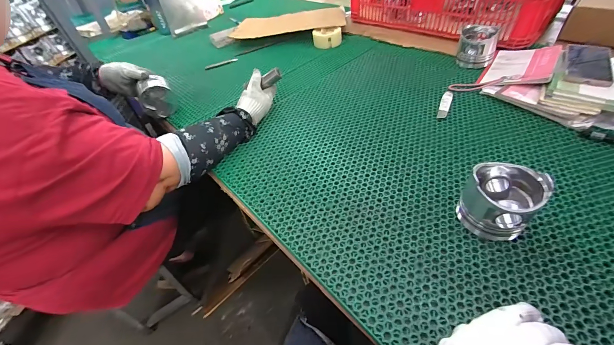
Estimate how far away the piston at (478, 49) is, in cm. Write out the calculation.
Endpoints: (457, 46), (496, 46)
True span: about 10.3 cm
Span in pixels = 496 - 457 = 39 px
Focal length: about 270 px
Distance = focal length * true span / span in pixels = 270 * 10.3 / 39 = 71.3 cm
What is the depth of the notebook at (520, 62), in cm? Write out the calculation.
Endpoints: (478, 81), (561, 46)
True span: about 22.2 cm
Span in pixels = sqrt((561 - 478)^2 + (81 - 46)^2) = 90 px
Distance = focal length * true span / span in pixels = 270 * 22.2 / 90 = 66.6 cm
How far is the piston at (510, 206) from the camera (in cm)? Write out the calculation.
Endpoints: (459, 199), (549, 199)
True span: about 13.2 cm
Span in pixels = 549 - 459 = 90 px
Distance = focal length * true span / span in pixels = 270 * 13.2 / 90 = 39.6 cm
